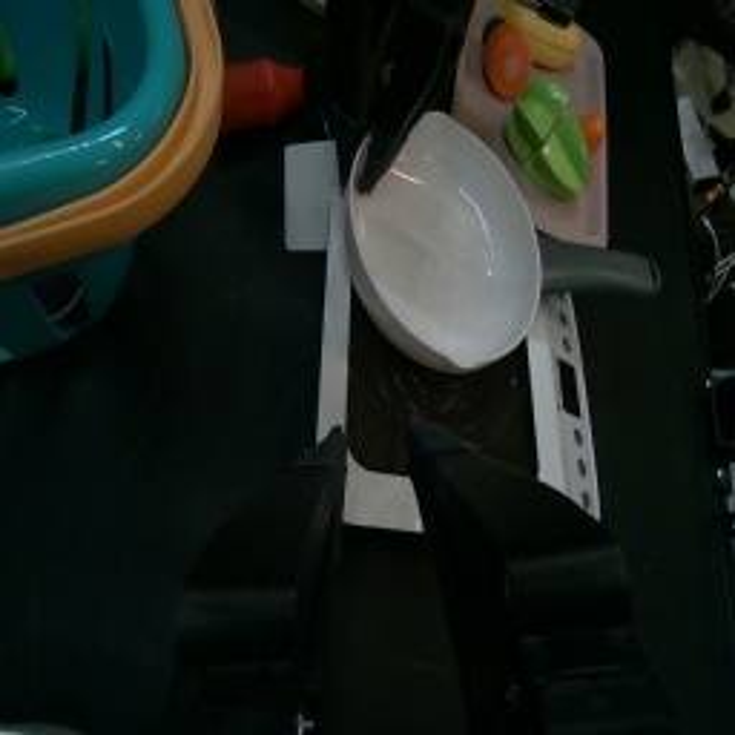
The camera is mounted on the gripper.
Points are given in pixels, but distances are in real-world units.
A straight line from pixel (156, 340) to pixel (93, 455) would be 0.052 m long.
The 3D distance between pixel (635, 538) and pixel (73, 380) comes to 0.343 m.
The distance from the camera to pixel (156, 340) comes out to 0.235 m.
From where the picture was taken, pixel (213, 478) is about 0.226 m away.
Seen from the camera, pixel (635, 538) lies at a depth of 0.299 m.
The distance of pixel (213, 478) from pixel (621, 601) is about 0.195 m.
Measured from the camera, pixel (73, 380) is 0.217 m away.
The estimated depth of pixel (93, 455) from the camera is 0.211 m.
